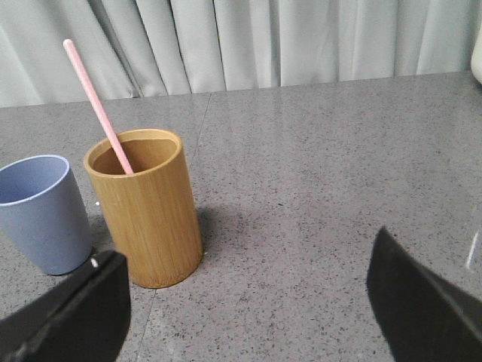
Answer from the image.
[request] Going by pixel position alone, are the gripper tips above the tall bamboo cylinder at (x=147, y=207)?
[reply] no
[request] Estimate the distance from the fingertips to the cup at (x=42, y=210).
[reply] 27.3 centimeters
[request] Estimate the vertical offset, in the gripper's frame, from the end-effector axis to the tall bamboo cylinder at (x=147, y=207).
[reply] down: 6.2 centimeters
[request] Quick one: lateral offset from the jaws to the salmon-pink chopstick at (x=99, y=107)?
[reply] left: 12.8 centimeters
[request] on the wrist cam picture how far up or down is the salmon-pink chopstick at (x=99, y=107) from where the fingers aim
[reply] up: 0.9 centimeters
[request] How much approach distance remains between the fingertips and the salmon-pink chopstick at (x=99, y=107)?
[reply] 22.8 centimeters
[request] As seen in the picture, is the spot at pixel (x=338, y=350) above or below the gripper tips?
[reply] below
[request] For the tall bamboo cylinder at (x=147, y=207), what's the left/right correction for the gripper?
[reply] left: 7.8 centimeters
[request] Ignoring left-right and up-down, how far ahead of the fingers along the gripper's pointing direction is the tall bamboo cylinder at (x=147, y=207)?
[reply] 17.3 centimeters
